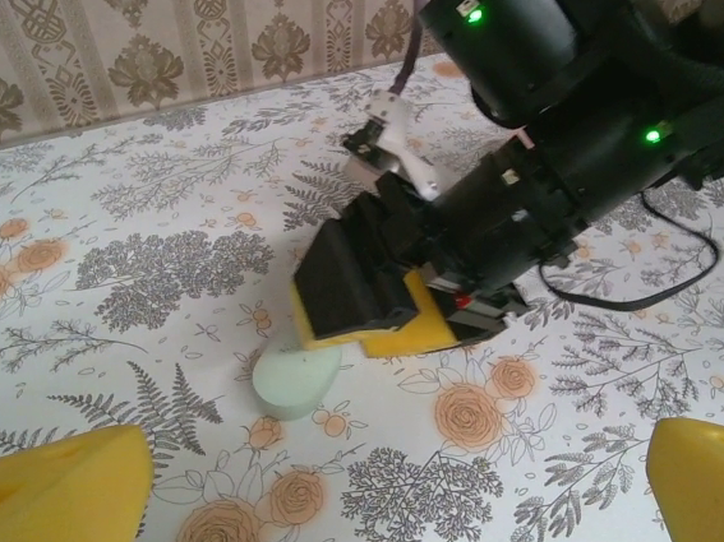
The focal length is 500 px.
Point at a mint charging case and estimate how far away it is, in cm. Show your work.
Location: (298, 381)
Endpoints: (254, 364), (329, 389)
Size in pixels = sqrt((329 - 254)^2 + (389 - 364)^2) = 79 px
Real size: about 4.4 cm
Depth = focal length * real size / size in pixels = 500 * 4.4 / 79 = 27.8 cm
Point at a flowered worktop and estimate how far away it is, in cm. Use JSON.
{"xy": [130, 277], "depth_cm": 34.0}
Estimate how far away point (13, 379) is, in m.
0.28
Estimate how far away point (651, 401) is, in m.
0.31
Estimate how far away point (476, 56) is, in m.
0.19
